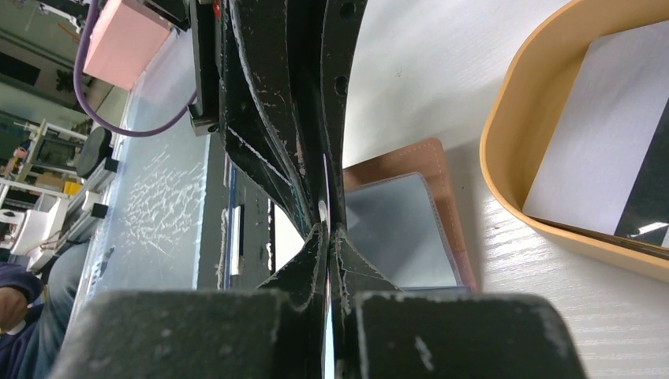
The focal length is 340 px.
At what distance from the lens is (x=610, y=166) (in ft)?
0.411

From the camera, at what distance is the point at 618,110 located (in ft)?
0.429

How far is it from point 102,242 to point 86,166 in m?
1.757

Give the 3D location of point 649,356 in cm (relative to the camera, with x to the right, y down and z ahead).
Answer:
(11.5, 6.0, 12.3)

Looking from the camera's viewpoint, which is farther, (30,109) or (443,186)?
(30,109)

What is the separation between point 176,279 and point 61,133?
15.383 feet

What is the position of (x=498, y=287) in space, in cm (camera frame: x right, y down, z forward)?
(8.0, 4.6, 16.3)

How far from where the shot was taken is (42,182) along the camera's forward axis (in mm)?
3741

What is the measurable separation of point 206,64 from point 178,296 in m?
0.155

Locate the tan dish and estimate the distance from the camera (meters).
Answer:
[505, 157], 0.153 meters

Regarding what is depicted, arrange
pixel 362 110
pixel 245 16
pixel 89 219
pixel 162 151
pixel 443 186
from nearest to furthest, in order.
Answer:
pixel 245 16 < pixel 443 186 < pixel 362 110 < pixel 162 151 < pixel 89 219

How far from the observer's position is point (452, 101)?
8.37 inches

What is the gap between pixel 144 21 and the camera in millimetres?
771

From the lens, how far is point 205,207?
387mm

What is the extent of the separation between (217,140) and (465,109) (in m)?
0.310

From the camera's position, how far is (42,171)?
3.769m

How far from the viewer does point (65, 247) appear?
0.757 metres

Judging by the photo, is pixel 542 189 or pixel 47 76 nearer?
pixel 542 189
